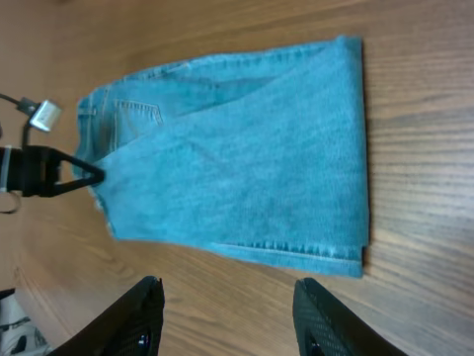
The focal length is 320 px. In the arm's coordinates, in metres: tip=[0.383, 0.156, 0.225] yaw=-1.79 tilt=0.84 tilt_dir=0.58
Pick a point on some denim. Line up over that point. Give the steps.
Denim: at (224, 133)
Spot straight below the gripper: (397, 244)
Gap right in the picture ≈ -0.186 m
Gap up in the picture ≈ 0.123 m
Picture right, in the arm's axes = (cos(yaw), sin(yaw)) = (cos(-1.79), sin(-1.79)) = (-0.217, -0.976)
Picture up, in the arm's axes = (-sin(yaw), cos(yaw)) = (0.976, -0.217)
Move = gap right × picture right + gap up × picture up = -0.186 × (-0.217, -0.976) + 0.123 × (0.976, -0.217) = (0.160, 0.155) m
Target = tip + move = (0.383, 0.156) + (0.160, 0.155) = (0.543, 0.311) m
Length of the move = √(0.160² + 0.155²) = 0.223 m
Lined up already (within 0.02 m)? 0.223 ≥ 0.02, so no
